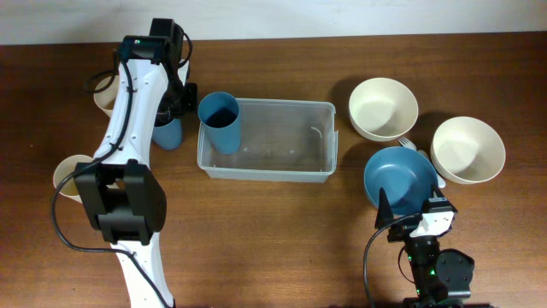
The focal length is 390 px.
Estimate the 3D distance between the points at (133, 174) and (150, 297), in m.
0.244
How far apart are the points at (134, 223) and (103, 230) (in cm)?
4.8
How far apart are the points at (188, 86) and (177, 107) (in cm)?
5.1
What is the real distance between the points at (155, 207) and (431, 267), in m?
0.435
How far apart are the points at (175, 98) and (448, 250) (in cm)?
54.0
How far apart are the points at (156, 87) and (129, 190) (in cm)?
17.1
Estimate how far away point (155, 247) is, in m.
0.622
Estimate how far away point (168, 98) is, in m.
0.730
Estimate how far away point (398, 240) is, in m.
0.746
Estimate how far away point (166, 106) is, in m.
0.757
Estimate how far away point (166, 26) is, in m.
0.685
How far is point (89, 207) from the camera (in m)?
0.524
